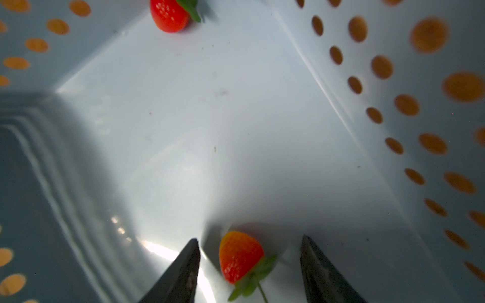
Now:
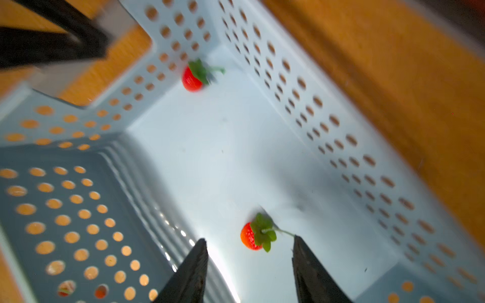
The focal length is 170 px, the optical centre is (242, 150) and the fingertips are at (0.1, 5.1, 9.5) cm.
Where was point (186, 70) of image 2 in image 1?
out of view
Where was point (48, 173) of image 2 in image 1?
out of view
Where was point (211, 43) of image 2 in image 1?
out of view
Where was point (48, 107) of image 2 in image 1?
out of view
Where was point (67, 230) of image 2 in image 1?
out of view
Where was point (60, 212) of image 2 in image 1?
out of view
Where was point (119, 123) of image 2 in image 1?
[29, 75]
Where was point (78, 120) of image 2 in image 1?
out of view
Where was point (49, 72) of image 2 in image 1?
out of view
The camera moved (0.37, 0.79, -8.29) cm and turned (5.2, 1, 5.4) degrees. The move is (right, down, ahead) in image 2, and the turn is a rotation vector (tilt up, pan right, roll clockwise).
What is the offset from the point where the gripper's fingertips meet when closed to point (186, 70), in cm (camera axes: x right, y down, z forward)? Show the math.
Match in image 1: out of view, so can't triangulate
Depth by eye: about 18.4 cm
Right of the camera: about -6.2 cm
Down from the camera: about -8.1 cm
Offset = (right, down, depth) - fingertips = (-6.2, -8.1, 18.4) - (0.1, 5.1, 9.5) = (-6.3, -13.2, 8.9) cm
Is that point where the fingertips would close? no
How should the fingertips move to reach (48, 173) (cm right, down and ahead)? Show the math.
Match in image 1: out of view, so can't triangulate
Depth by eye: about 14.6 cm
Right of the camera: about -16.8 cm
Down from the camera: about 1.8 cm
Offset = (right, down, depth) - fingertips = (-16.8, 1.8, 14.6) - (0.1, 5.1, 9.5) = (-16.9, -3.3, 5.1) cm
Is that point where the fingertips would close? no
